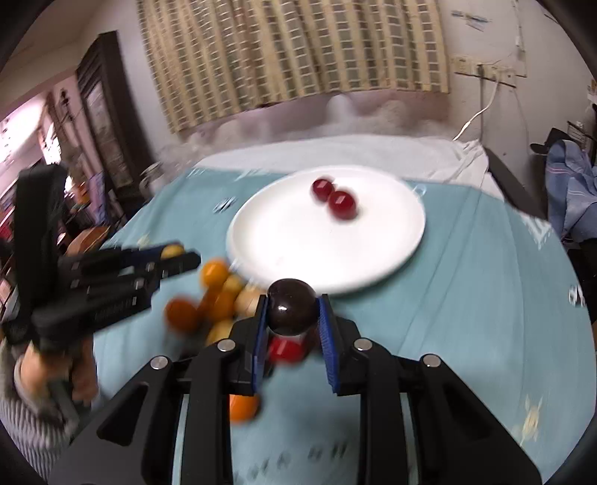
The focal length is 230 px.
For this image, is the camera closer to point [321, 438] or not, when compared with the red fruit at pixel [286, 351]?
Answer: yes
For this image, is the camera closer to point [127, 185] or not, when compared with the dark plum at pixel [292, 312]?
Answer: no
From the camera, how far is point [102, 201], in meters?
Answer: 1.392 m
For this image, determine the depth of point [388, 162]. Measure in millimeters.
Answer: 425 mm
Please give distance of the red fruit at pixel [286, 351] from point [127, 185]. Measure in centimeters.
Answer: 181.4 cm
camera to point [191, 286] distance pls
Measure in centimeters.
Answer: 28.7 cm
